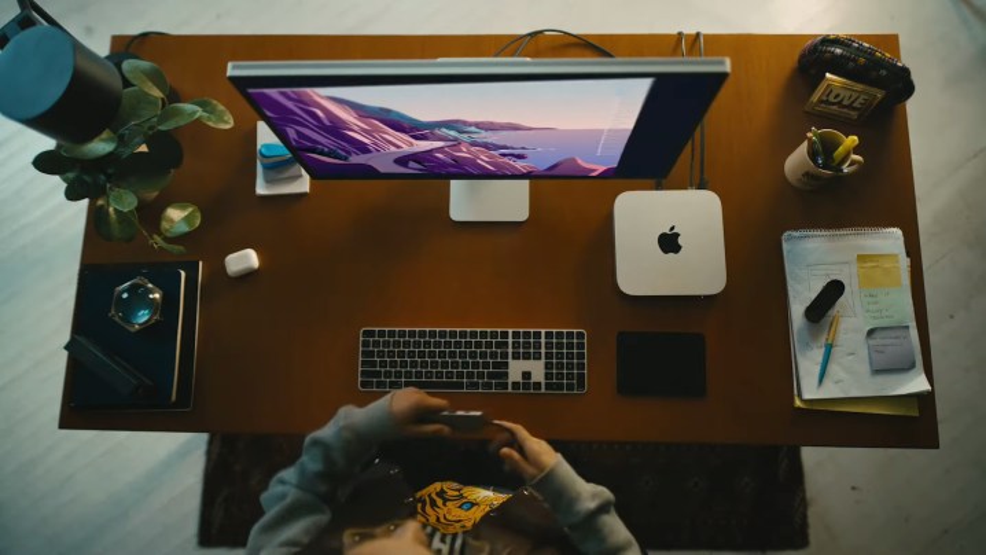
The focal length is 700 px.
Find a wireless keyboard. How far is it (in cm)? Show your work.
Pixel: (473, 359)
Opposite edges: (360, 359), (582, 361)
Apparent size = √((582 - 360)² + (361 - 359)²) = 222 px
True size ≈ 40.4 cm
Depth = focal length × true size / apparent size = 700 × 40.4 / 222 = 127.4 cm
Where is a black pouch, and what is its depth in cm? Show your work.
Pixel: (857, 65)
Opposite edges: (802, 48), (913, 84)
Apparent size = √((913 - 802)² + (84 - 48)²) = 117 px
True size ≈ 21.5 cm
Depth = focal length × true size / apparent size = 700 × 21.5 / 117 = 128.6 cm
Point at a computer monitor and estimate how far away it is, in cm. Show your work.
Pixel: (482, 120)
Opposite edges: (264, 120), (701, 120)
Apparent size = 701 - 264 = 437 px
True size ≈ 63.1 cm
Depth = focal length × true size / apparent size = 700 × 63.1 / 437 = 101.1 cm
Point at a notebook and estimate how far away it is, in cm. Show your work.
Pixel: (861, 312)
Opposite edges: (834, 230), (876, 411)
Apparent size = √((876 - 834)² + (411 - 230)²) = 186 px
True size ≈ 33.5 cm
Depth = focal length × true size / apparent size = 700 × 33.5 / 186 = 126.1 cm
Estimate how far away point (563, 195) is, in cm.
134.7
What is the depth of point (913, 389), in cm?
122.0
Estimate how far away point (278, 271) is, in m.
1.330
